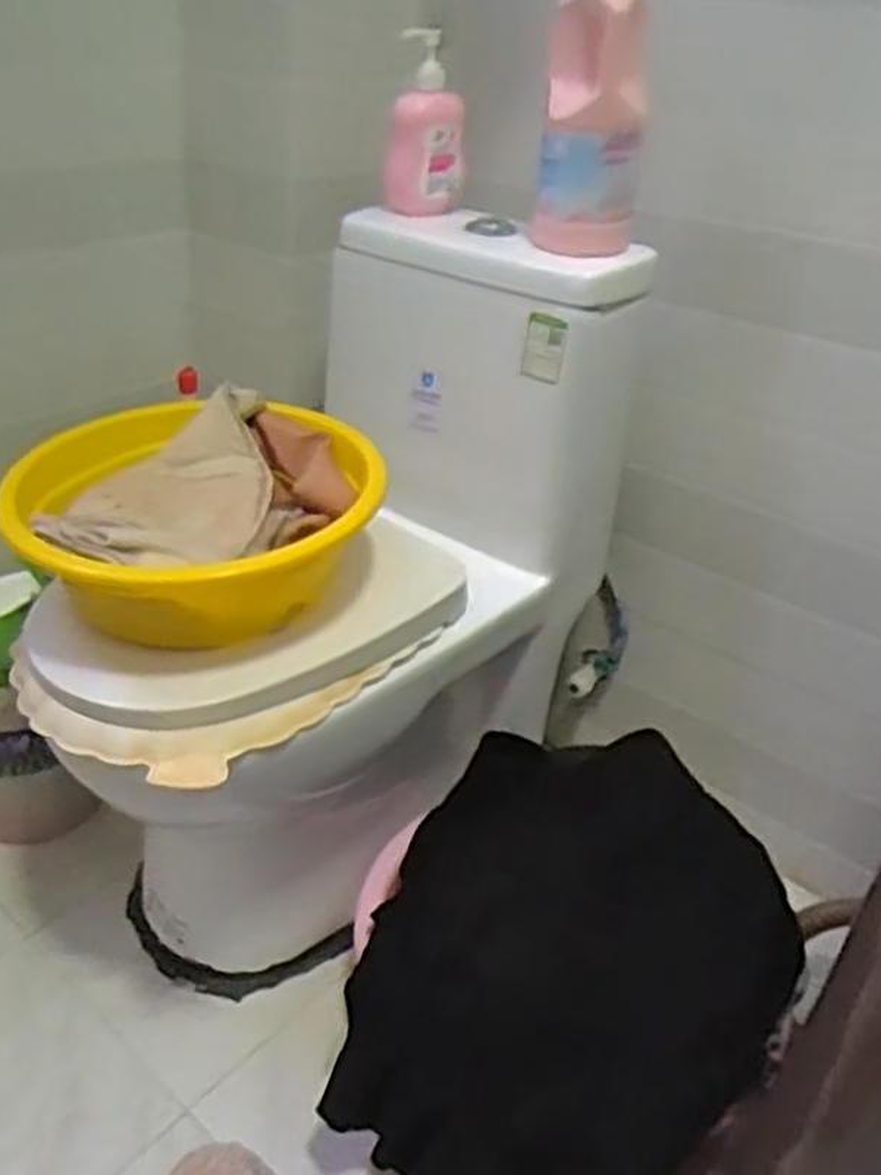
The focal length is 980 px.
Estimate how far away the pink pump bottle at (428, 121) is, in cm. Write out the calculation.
Endpoints: (424, 27), (423, 216)
Actual size ~ 21.1 cm
Size in pixels = sqrt((424 - 423)**2 + (216 - 27)**2) = 189 px
Depth = focal length * actual size / size in pixels = 980 * 21.1 / 189 = 109.4 cm
